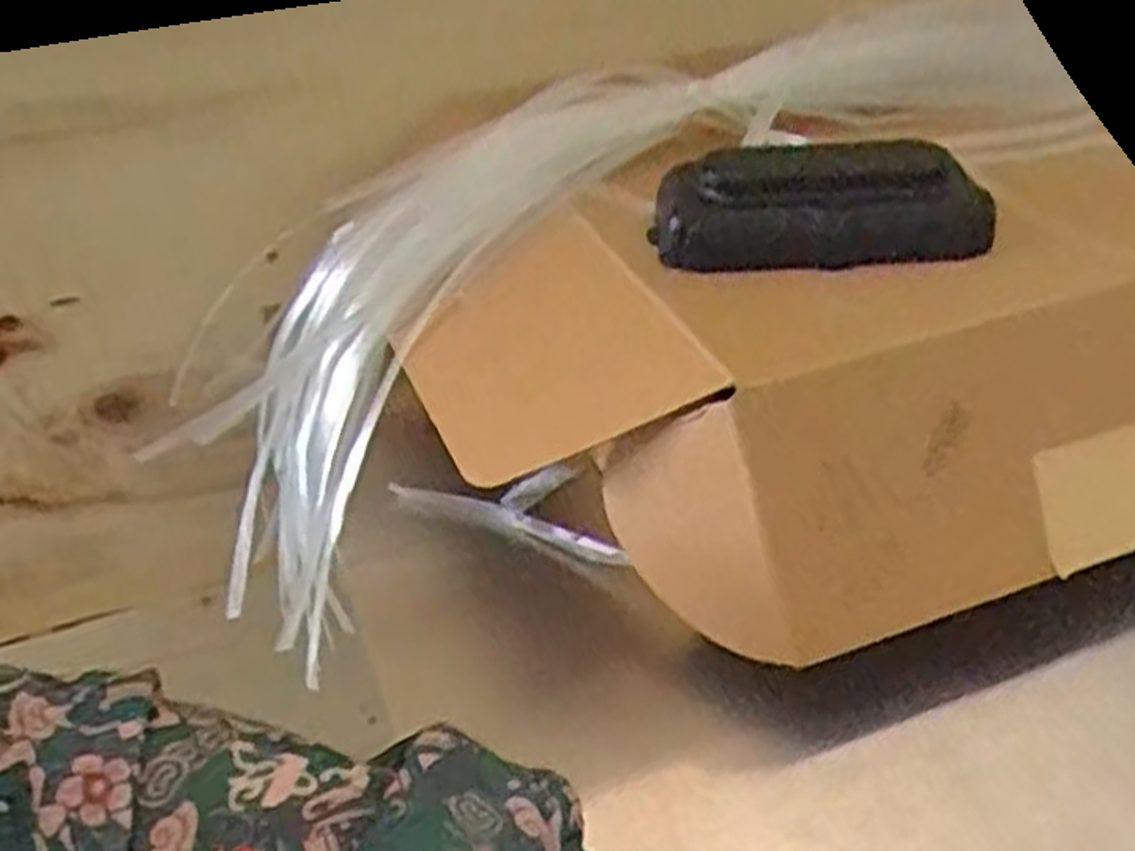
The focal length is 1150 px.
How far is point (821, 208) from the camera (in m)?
0.36
